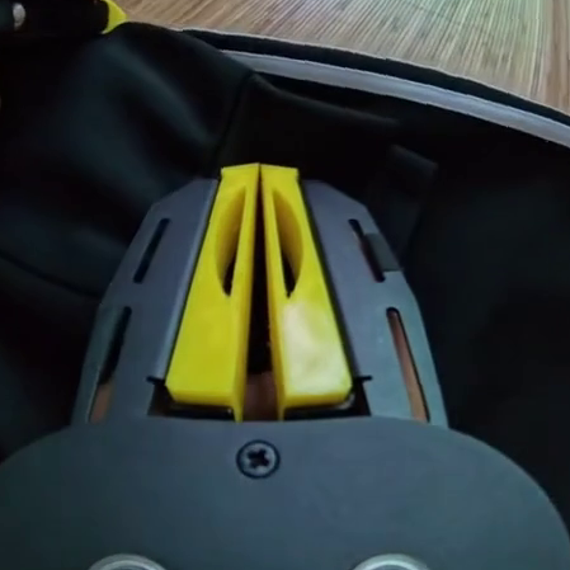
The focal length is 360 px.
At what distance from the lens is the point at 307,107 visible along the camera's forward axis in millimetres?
182

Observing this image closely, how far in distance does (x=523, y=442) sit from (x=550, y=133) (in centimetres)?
20.0

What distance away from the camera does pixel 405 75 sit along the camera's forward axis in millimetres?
202

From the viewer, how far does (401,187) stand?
20.8 cm

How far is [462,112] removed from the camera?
7.84 inches

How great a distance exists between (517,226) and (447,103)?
0.093 metres

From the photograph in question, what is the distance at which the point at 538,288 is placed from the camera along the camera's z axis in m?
0.195

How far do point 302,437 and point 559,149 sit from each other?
261 mm

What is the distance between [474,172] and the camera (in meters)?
0.211

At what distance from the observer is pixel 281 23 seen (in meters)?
0.271

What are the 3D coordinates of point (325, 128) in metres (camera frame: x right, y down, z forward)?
(0.024, -0.087, 0.188)

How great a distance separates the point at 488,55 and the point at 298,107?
0.246 metres

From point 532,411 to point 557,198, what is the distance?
139 mm

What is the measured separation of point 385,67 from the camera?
0.203m

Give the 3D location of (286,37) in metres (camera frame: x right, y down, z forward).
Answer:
(0.004, -0.219, 0.267)

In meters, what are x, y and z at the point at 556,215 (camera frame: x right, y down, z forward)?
(0.185, -0.035, 0.199)

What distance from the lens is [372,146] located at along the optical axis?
0.197 metres
